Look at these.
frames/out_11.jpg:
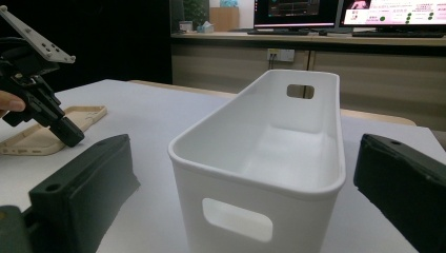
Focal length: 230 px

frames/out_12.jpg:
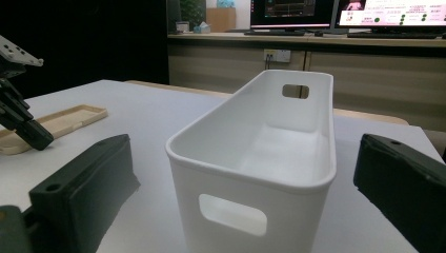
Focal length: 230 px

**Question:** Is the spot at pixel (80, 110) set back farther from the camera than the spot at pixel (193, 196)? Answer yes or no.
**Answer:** Yes.

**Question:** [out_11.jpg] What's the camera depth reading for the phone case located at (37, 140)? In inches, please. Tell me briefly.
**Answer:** Approximately 13.6 inches.

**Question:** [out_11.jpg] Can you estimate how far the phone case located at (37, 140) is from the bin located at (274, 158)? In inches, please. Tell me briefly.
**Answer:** 13.9 inches

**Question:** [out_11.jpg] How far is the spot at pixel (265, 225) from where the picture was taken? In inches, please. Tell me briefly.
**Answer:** Somewhere near 8.0 inches.

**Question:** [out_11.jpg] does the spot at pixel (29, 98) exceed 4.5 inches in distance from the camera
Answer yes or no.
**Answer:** Yes.

